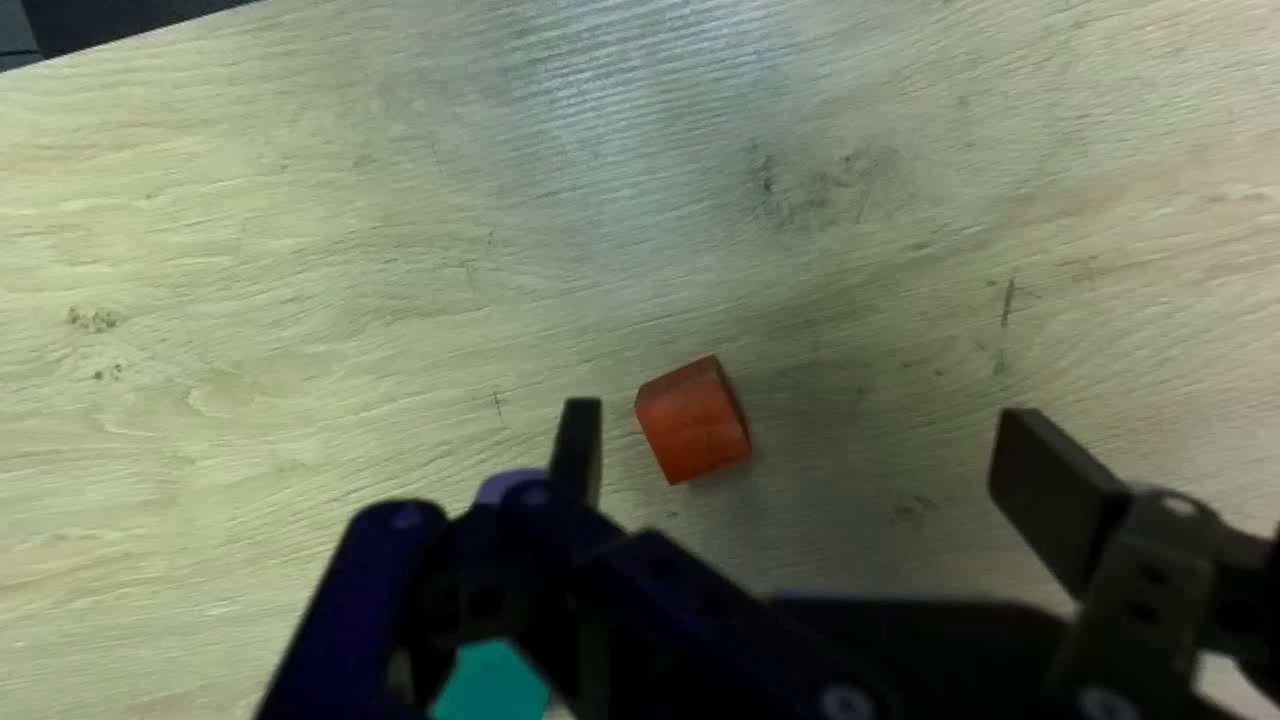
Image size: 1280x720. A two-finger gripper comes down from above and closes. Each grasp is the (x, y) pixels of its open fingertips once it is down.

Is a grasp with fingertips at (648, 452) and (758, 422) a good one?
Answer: Yes

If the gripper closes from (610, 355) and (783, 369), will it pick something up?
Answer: No

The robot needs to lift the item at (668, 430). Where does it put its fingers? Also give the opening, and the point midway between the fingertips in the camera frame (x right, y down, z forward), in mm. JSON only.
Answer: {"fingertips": [[634, 439], [754, 386]], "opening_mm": 60, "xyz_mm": [22, 23, 332]}

